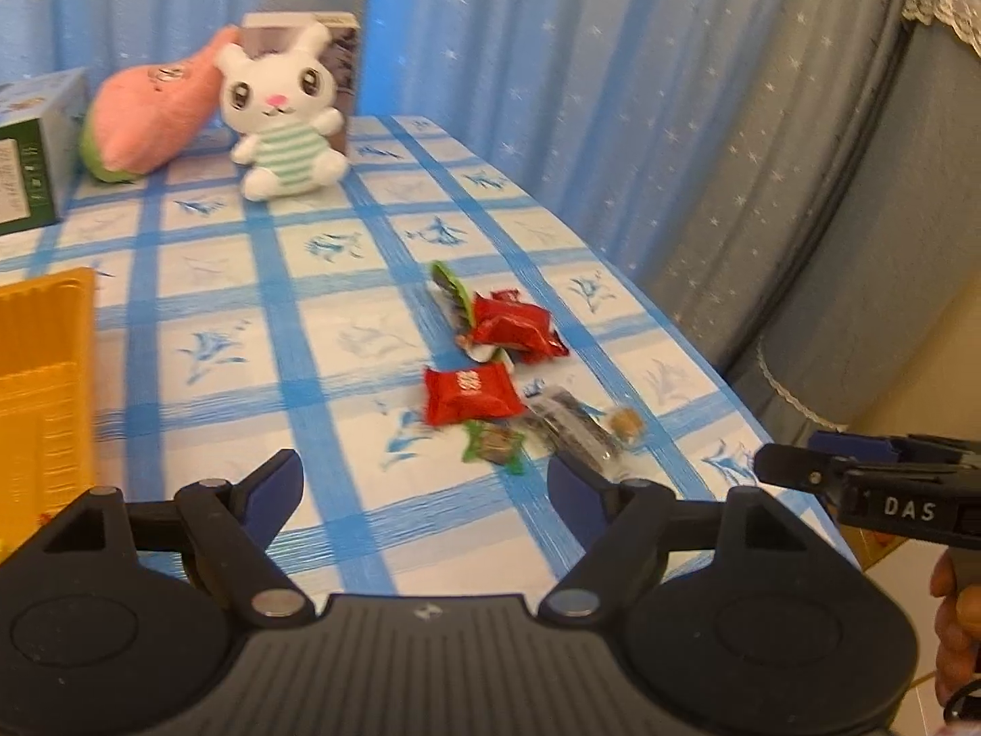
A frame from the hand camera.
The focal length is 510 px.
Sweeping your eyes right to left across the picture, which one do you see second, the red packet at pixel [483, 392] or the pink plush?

the pink plush

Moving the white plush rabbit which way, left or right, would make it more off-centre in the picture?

left

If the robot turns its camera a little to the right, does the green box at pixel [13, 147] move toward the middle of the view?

no

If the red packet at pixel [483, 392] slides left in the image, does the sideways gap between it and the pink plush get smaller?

yes

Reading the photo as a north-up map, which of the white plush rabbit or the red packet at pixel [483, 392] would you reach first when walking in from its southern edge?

the red packet

